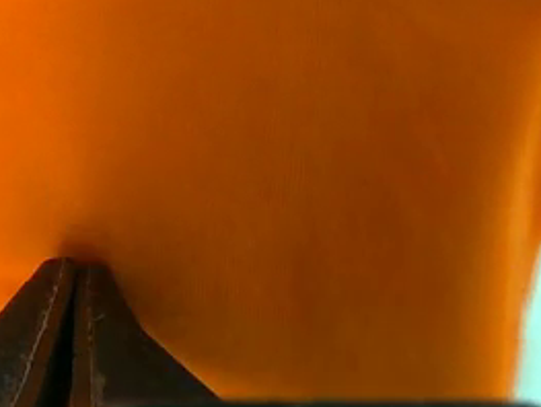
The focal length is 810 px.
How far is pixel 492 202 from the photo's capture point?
0.138 meters

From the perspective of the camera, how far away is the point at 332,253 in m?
0.141

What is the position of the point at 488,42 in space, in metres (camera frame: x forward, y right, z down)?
(0.131, 0.033, -0.025)

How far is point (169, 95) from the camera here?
13.6 centimetres

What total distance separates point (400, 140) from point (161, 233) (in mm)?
42

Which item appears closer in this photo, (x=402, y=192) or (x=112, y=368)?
(x=112, y=368)

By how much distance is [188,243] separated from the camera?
0.461 feet

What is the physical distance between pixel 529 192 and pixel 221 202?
1.97 inches

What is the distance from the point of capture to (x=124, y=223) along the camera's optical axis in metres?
0.140

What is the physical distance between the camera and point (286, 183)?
0.139m

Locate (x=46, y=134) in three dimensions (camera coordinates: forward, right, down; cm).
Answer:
(14.0, -4.0, -1.2)

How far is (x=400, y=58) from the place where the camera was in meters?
0.133

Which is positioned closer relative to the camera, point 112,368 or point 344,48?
point 112,368

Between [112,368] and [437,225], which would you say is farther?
[437,225]

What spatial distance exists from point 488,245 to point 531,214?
12 millimetres

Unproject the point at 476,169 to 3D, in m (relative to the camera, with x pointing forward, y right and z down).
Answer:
(0.137, 0.032, -0.005)

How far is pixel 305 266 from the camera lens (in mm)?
142

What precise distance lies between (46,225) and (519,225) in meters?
0.081

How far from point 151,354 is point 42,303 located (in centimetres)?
2.6

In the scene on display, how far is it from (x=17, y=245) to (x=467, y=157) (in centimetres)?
8.0

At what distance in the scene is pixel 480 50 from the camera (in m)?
0.132
